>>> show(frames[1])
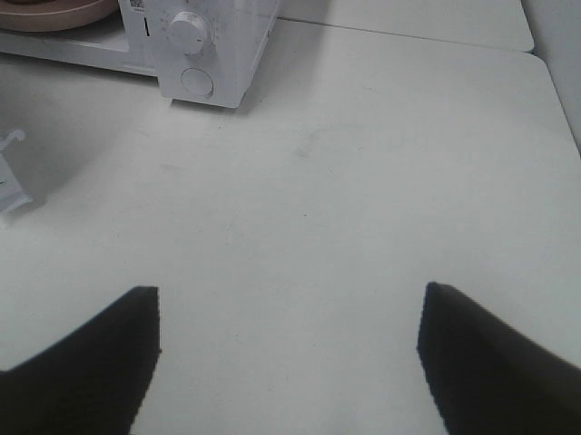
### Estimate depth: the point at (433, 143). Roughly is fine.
21 inches

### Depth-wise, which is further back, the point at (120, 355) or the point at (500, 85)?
The point at (500, 85)

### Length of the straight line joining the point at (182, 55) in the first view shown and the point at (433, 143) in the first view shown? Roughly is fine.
12 inches

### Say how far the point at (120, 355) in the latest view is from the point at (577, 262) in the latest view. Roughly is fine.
18 inches

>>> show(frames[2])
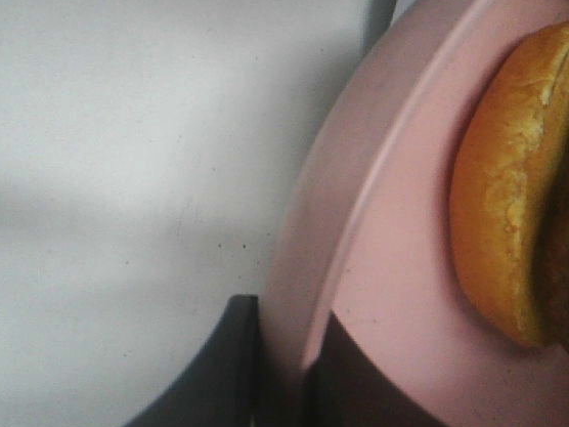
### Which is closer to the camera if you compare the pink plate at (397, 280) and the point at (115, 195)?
The pink plate at (397, 280)

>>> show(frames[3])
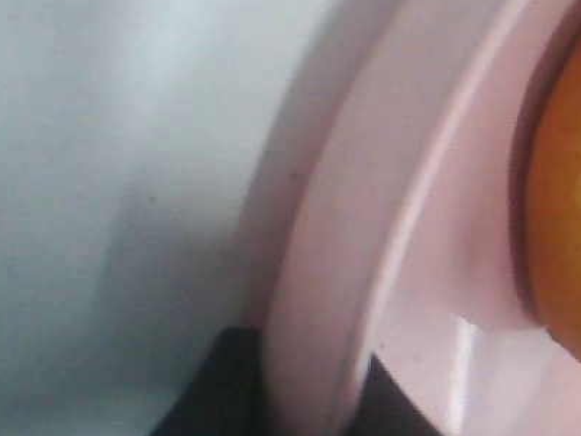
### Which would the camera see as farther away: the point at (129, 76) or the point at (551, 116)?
The point at (551, 116)

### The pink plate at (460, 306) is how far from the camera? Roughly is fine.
6 inches

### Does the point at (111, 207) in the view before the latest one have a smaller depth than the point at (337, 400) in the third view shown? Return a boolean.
False

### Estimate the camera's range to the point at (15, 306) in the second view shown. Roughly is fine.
6 inches

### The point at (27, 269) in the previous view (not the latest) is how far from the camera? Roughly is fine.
6 inches

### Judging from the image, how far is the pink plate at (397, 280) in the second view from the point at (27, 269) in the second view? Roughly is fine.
4 inches

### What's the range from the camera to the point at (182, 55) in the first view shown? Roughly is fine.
19 inches

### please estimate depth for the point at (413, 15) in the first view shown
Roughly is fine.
28 inches

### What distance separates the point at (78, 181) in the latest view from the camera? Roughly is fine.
4 inches

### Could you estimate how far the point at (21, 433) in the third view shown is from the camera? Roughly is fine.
4 inches

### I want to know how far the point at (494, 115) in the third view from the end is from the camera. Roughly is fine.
23 inches

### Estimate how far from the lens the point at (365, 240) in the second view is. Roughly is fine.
5 inches

